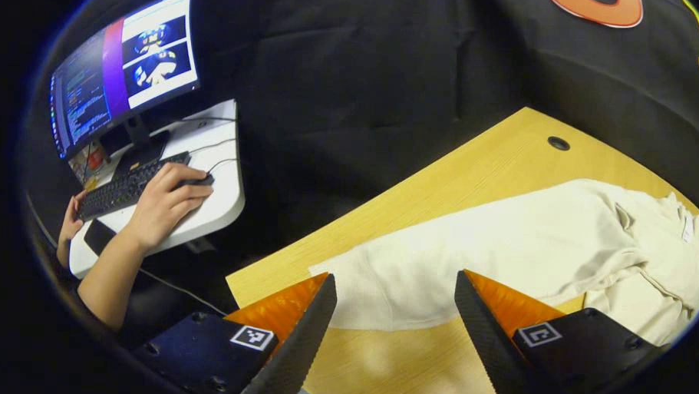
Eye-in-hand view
**camera to the spot at pixel (598, 103) distance pls
Measure in cm.**
It's 29.5 cm away.

**Estimate depth: the spot at pixel (395, 44). Measure in cm.**
Somewhere near 54.4 cm.

**Which is nearest the camera out of the spot at pixel (482, 215) and the spot at pixel (480, 186)?**
The spot at pixel (482, 215) is closer to the camera.

**At what distance from the camera does the spot at pixel (332, 238) appear in cm?**
It's 28.8 cm away.

